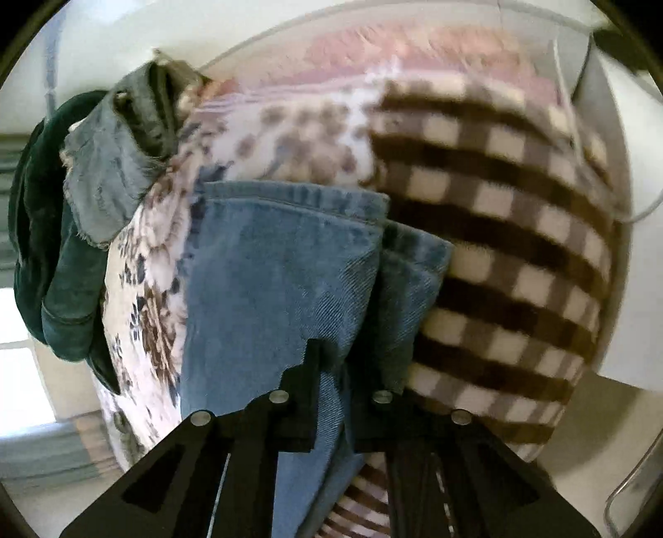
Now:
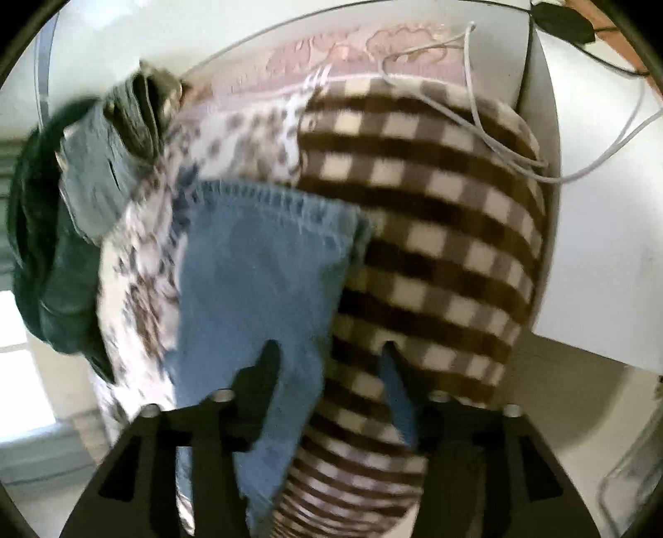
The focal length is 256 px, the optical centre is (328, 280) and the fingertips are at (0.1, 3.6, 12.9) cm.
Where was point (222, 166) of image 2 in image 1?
[258, 168]
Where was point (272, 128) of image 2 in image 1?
[329, 127]
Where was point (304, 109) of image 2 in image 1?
[375, 107]
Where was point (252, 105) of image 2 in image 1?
[294, 98]
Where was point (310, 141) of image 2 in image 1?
[389, 147]
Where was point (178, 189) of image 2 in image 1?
[198, 193]
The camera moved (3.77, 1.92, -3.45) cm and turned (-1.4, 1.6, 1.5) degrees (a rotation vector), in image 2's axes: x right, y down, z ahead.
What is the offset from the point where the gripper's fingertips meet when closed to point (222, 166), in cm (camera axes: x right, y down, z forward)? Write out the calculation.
In image 1: (258, 168)
Lens distortion: too large to triangulate
Depth ≈ 20.0 cm
Right of the camera ≈ -9.6 cm
Down from the camera ≈ -10.4 cm
Offset = (right, down, depth) - fingertips = (-9.6, -10.4, 20.0) - (0.1, 3.6, 12.9) = (-9.7, -14.0, 7.1) cm
Would closing now pinch that exact spot? no
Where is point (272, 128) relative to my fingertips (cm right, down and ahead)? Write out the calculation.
In image 1: (329, 127)
Lens distortion: too large to triangulate
Depth ≈ 16.9 cm
Right of the camera ≈ -4.3 cm
Down from the camera ≈ -11.8 cm
Offset = (right, down, depth) - fingertips = (-4.3, -11.8, 16.9) - (0.1, 3.6, 12.9) = (-4.4, -15.4, 4.0) cm
Would closing now pinch that exact spot? no
